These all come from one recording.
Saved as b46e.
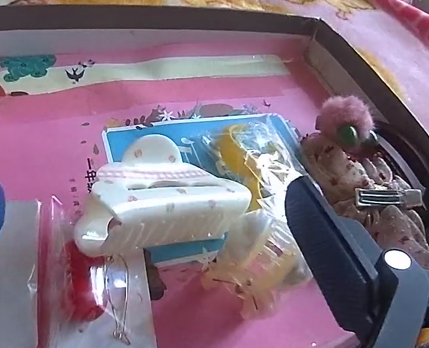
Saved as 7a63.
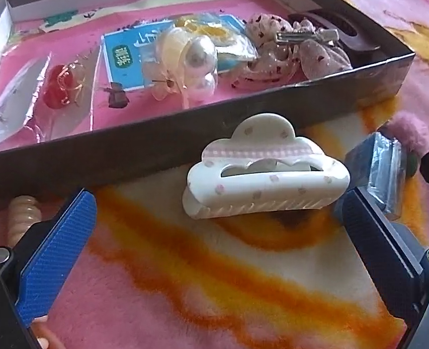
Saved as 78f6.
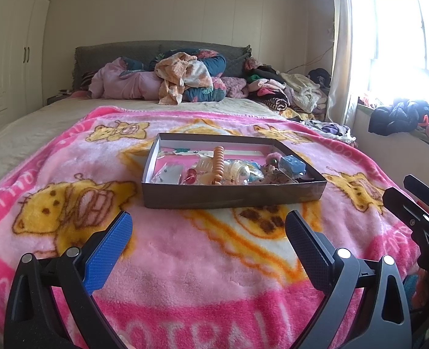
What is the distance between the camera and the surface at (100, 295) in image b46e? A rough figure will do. Somewhere near 13 cm.
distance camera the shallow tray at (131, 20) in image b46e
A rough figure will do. Roughly 23 cm from the viewpoint.
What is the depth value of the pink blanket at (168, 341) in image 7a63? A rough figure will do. The camera is 11 cm from the pink blanket at (168, 341) in image 7a63.
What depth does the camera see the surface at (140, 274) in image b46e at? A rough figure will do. 14 cm or so.
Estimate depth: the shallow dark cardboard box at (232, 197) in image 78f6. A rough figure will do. I'd estimate 26 cm.
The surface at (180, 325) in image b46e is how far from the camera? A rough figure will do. 15 cm or so.
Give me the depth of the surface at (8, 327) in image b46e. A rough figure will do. 11 cm, roughly.
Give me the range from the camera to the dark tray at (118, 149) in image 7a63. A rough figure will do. The camera is 13 cm from the dark tray at (118, 149) in image 7a63.
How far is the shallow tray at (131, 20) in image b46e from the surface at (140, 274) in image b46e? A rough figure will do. Approximately 17 cm.
